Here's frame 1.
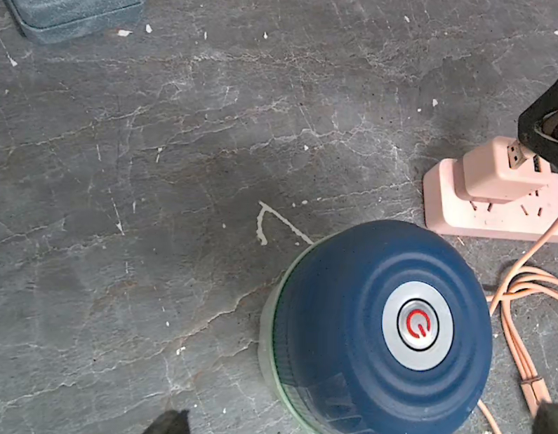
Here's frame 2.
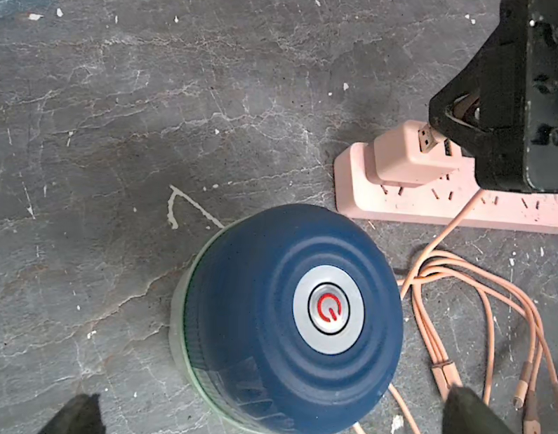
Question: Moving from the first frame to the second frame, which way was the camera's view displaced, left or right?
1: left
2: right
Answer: 2: right

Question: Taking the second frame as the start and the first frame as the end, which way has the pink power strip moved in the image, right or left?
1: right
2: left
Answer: 1: right

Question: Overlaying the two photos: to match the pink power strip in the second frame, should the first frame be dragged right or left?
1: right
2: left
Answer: 2: left

